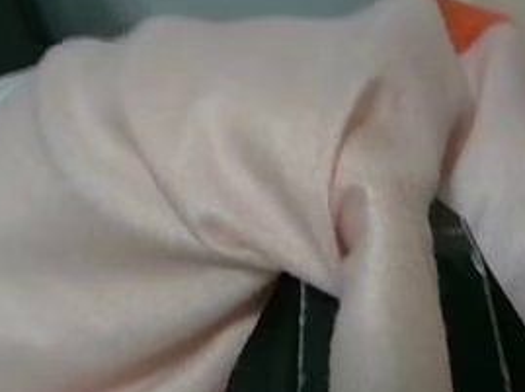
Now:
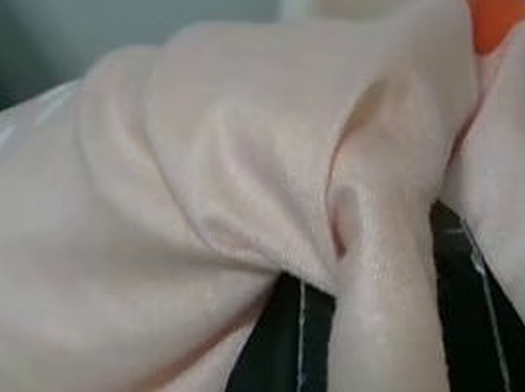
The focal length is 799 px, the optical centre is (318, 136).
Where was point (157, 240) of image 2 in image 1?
moved
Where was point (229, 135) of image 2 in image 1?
moved
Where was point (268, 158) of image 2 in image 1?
moved
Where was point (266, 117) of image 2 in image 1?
moved
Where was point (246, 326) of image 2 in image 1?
moved
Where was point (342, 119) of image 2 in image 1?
moved
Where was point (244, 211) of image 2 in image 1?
moved
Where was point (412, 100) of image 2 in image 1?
moved
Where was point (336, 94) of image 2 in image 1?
moved
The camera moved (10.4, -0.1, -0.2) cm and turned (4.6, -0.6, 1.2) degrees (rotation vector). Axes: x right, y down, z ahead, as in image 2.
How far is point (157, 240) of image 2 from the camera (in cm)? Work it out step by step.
Same point in image 1: it moved, so can't triangulate
Depth by eye ≈ 9.8 cm
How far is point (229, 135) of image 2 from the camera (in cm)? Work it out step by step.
Same point in image 1: it moved, so can't triangulate
Depth by eye ≈ 9.1 cm
